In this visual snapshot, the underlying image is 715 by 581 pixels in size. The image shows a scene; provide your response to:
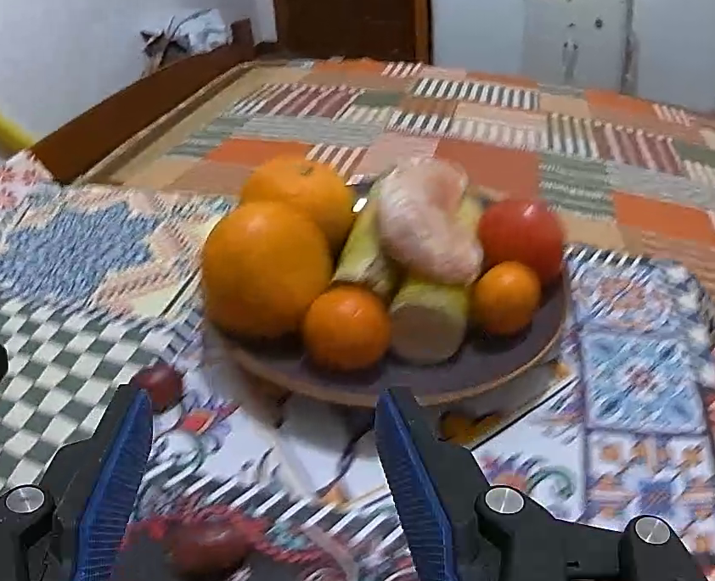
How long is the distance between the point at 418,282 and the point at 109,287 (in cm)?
19.7

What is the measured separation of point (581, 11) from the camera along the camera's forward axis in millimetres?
1408

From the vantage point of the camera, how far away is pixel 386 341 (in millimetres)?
224

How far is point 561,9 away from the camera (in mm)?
1438

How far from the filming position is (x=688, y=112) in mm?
1103

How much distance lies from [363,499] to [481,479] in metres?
0.117

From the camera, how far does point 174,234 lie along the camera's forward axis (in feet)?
1.169

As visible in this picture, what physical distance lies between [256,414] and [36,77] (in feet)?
5.224

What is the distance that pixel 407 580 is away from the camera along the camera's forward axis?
168 mm

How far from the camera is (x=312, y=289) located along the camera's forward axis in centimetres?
23.3

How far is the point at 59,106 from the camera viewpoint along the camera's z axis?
143.1 centimetres

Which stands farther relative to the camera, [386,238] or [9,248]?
[9,248]

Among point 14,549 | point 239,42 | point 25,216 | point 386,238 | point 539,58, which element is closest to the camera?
point 14,549

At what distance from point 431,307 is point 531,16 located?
1.667 metres

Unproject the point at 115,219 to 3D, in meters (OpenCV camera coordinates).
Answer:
(-0.187, -0.056, 0.377)

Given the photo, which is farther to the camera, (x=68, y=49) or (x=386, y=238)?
(x=68, y=49)

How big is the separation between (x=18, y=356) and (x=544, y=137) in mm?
928

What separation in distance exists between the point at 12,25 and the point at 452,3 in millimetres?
1611

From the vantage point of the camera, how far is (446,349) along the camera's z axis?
23.2 centimetres

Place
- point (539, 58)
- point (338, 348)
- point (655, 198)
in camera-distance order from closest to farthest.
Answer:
1. point (338, 348)
2. point (655, 198)
3. point (539, 58)

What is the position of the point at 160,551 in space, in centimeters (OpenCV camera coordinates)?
(-7.1, 10.1, 17.1)

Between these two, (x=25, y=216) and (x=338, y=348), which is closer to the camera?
(x=338, y=348)

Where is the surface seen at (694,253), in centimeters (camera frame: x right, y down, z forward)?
(48.9, -4.7, 64.0)
